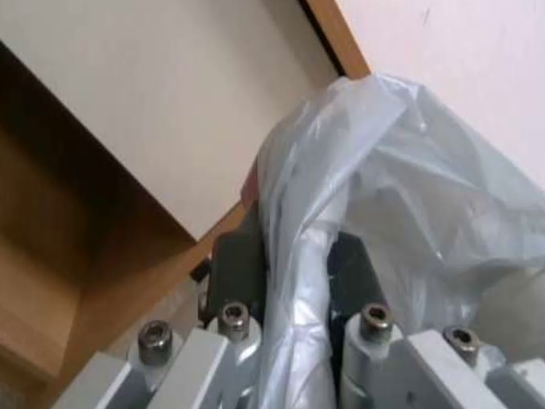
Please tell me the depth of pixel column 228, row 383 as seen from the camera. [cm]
8.7 centimeters, roughly.
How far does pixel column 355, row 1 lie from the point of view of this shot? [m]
About 0.555 meters.
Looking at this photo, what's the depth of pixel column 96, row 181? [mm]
About 555 millimeters from the camera.
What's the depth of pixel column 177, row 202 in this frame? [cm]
Roughly 28.7 centimeters.
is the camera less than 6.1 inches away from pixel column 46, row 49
No.
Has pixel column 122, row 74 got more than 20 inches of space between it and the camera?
No.
